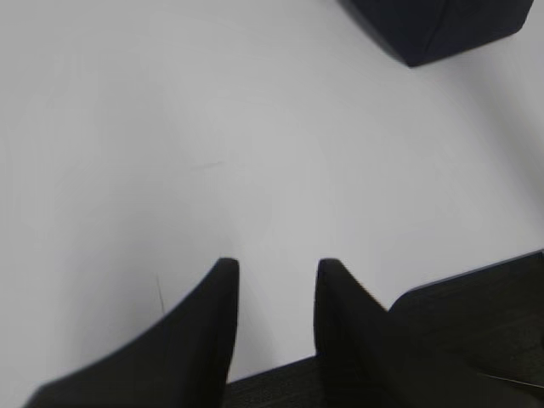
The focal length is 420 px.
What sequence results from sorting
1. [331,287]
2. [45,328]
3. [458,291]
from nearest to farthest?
[331,287]
[45,328]
[458,291]

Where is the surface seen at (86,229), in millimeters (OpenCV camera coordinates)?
(-159, 34, 360)

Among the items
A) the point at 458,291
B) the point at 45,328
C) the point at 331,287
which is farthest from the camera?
the point at 458,291

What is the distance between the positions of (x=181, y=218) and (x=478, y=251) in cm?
25.1

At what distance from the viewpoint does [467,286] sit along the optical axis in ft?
3.792

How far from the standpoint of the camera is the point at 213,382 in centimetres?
8.1

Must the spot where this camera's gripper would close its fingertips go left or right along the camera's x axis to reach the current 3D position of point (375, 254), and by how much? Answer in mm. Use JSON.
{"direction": "right", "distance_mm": 84}

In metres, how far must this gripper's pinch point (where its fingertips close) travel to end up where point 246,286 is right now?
0.223

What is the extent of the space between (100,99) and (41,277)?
0.596 feet

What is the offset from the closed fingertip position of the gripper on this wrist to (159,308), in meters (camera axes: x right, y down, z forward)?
(-0.091, 0.062, 0.209)

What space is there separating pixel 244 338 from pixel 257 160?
15.9 centimetres

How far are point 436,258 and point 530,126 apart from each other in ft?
0.566

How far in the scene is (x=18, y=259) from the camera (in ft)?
1.142

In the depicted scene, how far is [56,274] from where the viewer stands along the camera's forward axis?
34.2cm

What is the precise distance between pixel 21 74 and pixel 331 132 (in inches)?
12.85

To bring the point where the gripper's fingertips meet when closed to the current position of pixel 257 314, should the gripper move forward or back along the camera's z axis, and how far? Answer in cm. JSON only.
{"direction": "forward", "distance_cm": 20.7}

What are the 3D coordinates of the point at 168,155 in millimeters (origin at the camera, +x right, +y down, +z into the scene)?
(-97, -33, 394)

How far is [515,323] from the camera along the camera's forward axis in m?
1.114

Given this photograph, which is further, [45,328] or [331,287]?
[45,328]

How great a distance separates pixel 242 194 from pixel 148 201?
84 mm

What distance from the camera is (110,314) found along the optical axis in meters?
0.328

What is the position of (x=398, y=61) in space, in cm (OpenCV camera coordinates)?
(13.4, -13.6, 44.5)

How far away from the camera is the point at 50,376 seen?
0.308 metres

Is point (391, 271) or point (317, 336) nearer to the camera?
point (317, 336)

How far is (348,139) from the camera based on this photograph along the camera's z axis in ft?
1.316

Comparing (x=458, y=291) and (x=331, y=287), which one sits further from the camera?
(x=458, y=291)

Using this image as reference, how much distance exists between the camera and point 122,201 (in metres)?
0.372
